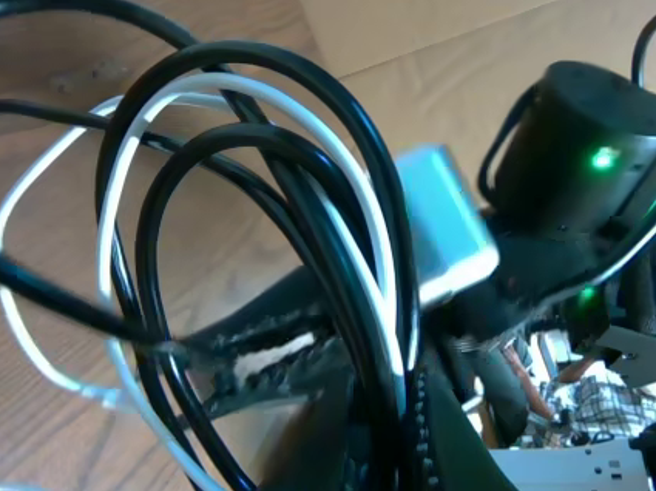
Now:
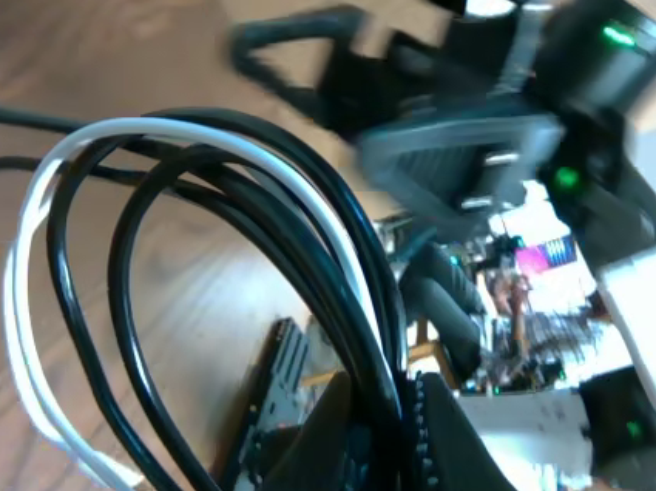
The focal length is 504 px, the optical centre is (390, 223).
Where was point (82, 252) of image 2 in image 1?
[170, 267]
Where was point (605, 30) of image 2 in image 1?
moved
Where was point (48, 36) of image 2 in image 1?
hidden
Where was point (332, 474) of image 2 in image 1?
on the gripper
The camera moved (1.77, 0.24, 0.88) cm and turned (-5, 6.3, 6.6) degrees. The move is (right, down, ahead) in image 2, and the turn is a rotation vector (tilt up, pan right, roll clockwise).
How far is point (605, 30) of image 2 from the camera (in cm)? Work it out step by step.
Match in image 1: it moved, so can't triangulate
Depth ≈ 25.9 cm
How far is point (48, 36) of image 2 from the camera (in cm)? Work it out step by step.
Match in image 1: hidden, so can't triangulate
Depth ≈ 46.7 cm
